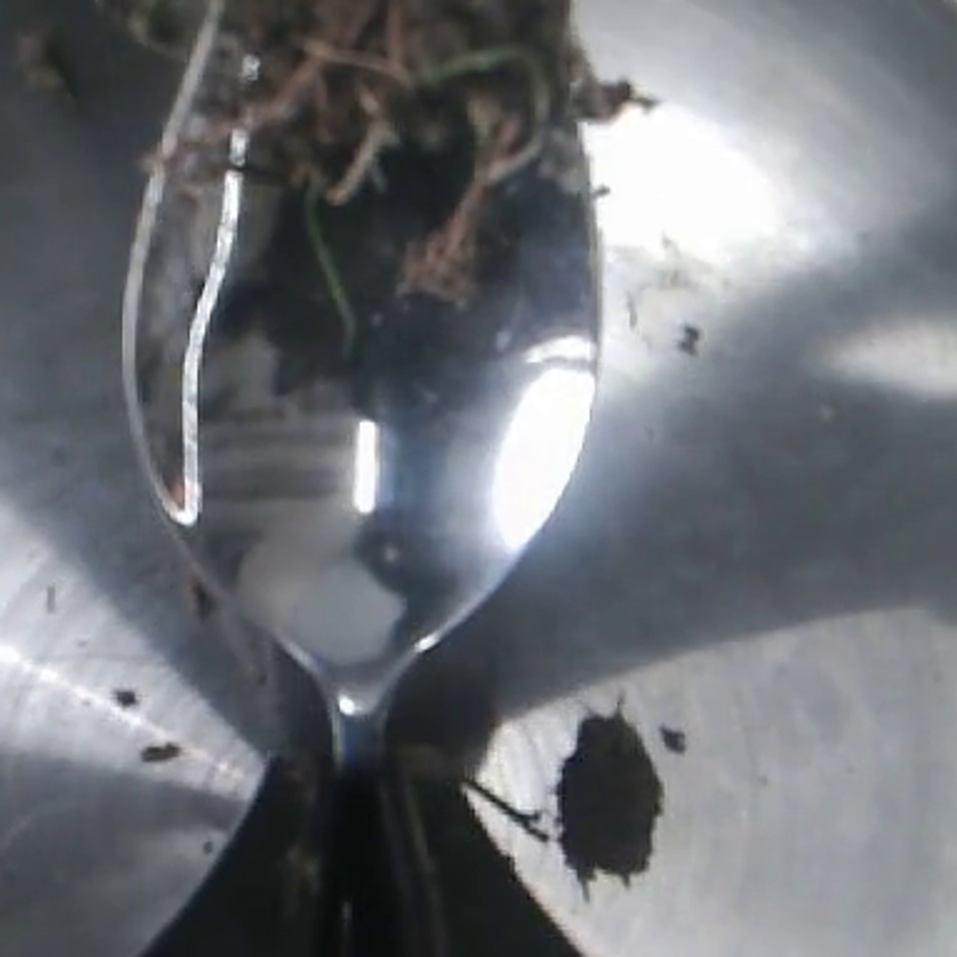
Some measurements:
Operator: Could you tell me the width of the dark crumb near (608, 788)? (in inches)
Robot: 0.5 in
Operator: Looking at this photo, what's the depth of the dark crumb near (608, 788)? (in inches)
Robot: 5.2 in
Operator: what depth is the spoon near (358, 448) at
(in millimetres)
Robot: 106 mm
